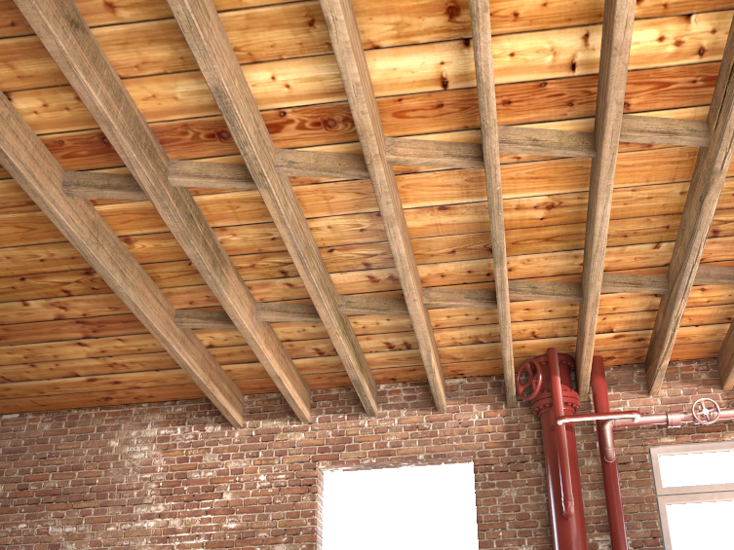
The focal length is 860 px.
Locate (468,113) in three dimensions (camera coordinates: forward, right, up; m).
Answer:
(4.40, 0.51, 0.82)

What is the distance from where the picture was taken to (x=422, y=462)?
279 inches

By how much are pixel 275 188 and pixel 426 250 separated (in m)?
1.31

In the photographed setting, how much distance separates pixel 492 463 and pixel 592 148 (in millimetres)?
3264

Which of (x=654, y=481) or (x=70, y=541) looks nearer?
(x=654, y=481)

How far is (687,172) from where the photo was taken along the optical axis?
4.80 metres

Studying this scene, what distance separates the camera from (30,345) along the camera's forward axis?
21.9 feet

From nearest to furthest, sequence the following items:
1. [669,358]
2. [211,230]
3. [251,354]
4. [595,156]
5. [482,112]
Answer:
[482,112]
[595,156]
[211,230]
[669,358]
[251,354]

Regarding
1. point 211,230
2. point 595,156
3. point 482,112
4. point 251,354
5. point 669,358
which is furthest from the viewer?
point 251,354

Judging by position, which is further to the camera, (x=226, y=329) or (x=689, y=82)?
(x=226, y=329)

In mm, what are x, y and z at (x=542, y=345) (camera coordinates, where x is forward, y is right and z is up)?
(6706, 1390, -554)

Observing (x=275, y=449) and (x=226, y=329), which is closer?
(x=226, y=329)

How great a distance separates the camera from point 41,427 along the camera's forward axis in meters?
7.77

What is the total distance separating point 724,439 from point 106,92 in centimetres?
528

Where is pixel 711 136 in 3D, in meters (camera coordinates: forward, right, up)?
(4.35, 1.77, 0.71)

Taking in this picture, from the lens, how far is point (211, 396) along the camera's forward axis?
685 centimetres

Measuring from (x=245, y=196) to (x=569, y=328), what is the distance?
280 centimetres

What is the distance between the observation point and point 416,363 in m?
6.99

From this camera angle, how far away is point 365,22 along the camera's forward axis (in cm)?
390

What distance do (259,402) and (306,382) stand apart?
0.50 metres

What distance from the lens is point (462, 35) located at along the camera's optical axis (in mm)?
3951

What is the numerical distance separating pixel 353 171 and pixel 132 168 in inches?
43.9

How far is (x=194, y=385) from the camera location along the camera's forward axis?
289 inches
